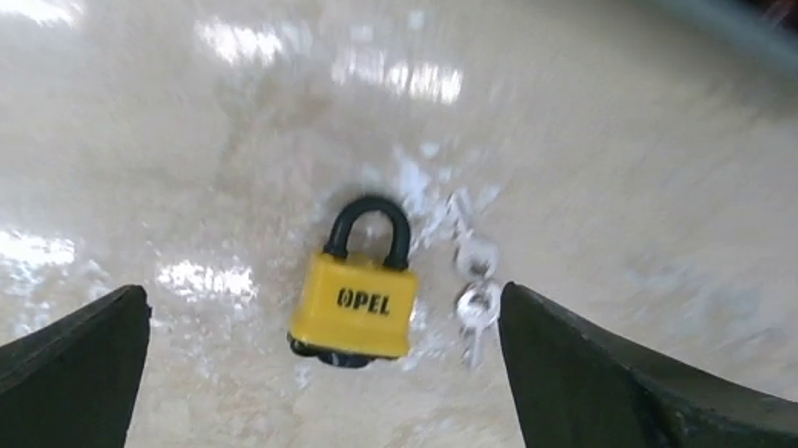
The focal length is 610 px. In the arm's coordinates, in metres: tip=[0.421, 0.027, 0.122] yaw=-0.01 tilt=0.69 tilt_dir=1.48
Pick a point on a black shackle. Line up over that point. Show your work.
Black shackle: at (366, 204)
Going straight down, the gripper lands at: (309, 219)
Offset right in the image: about 0.023 m
Offset up in the image: about 0.007 m
Image right, in the arm's axes = (cos(yaw), sin(yaw)) = (cos(-0.01), sin(-0.01)) = (1.000, -0.010)
Image up, in the arm's axes = (-sin(yaw), cos(yaw)) = (0.010, 1.000)
Move = offset right * image right + offset up * image up = 0.023 * (1.000, -0.010) + 0.007 * (0.010, 1.000) = (0.023, 0.007) m
New position = tip + move = (0.421, 0.027) + (0.023, 0.007) = (0.444, 0.034) m
Distance to move = sqrt(0.023^2 + 0.007^2) = 0.024 m
Lined up before moving (within 0.02 m)? 0.024 >= 0.02, so no
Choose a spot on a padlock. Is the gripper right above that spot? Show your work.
Padlock: at (352, 316)
Going straight down, the gripper lands at: (309, 219)
Offset right in the image: about 0.016 m
Offset up in the image: about -0.035 m
Image right, in the arm's axes = (cos(yaw), sin(yaw)) = (cos(-0.01), sin(-0.01)) = (1.000, -0.010)
Image up, in the arm's axes = (-sin(yaw), cos(yaw)) = (0.010, 1.000)
Move = offset right * image right + offset up * image up = 0.016 * (1.000, -0.010) + (-0.035) * (0.010, 1.000) = (0.016, -0.035) m
New position = tip + move = (0.421, 0.027) + (0.016, -0.035) = (0.437, -0.008) m
Distance to move = sqrt(0.016^2 + (-0.035)^2) = 0.038 m
Lined up (within 0.02 m)? 0.038 >= 0.02, so no
